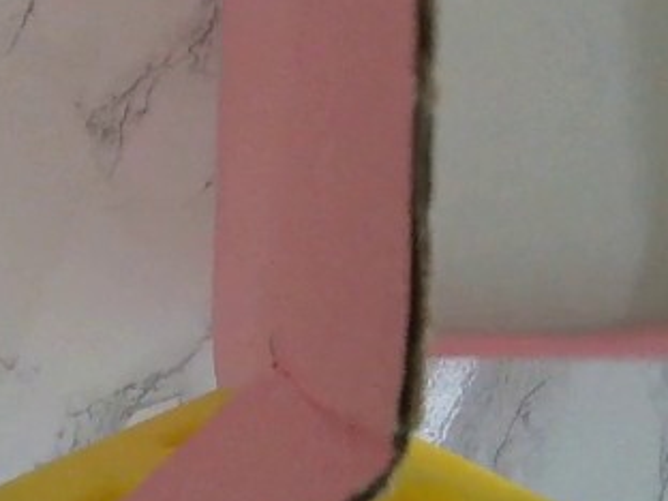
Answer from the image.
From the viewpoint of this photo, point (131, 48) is 24.1 cm away.
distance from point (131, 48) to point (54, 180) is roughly 4.5 cm
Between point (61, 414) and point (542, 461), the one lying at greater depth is point (542, 461).
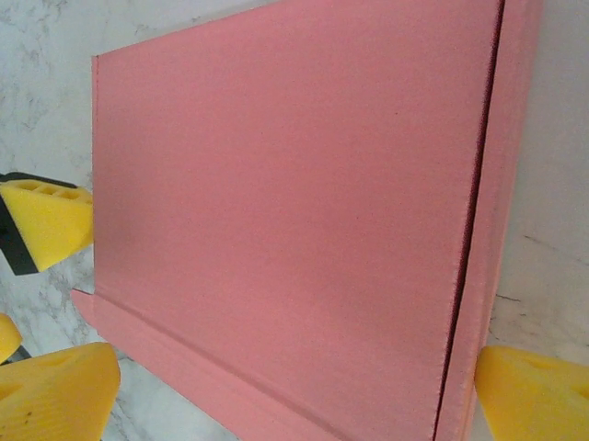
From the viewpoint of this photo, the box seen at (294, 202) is 11.5 cm away.
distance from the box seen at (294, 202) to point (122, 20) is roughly 20.3 cm
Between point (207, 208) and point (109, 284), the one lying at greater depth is point (109, 284).
